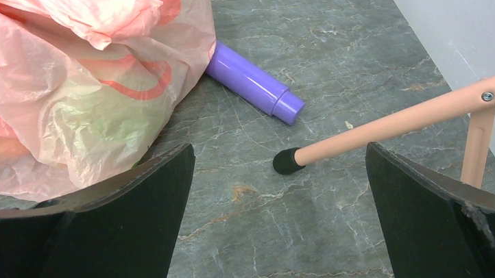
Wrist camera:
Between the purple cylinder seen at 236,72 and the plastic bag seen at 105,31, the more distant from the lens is the purple cylinder.
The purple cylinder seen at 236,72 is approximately 3.0 centimetres in width.
